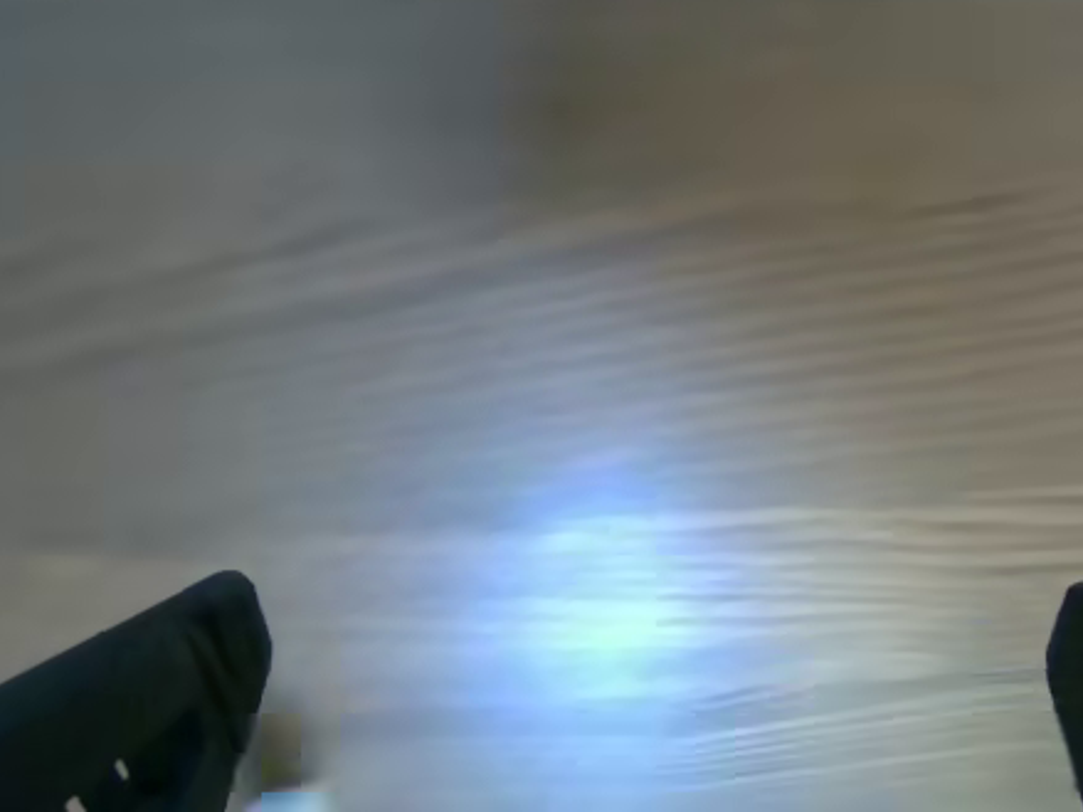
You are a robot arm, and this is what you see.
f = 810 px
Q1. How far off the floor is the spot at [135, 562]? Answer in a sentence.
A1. It's 0 mm up.

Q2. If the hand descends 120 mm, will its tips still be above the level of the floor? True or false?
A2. True

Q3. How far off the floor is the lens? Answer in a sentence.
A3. The camera is at 321 mm.

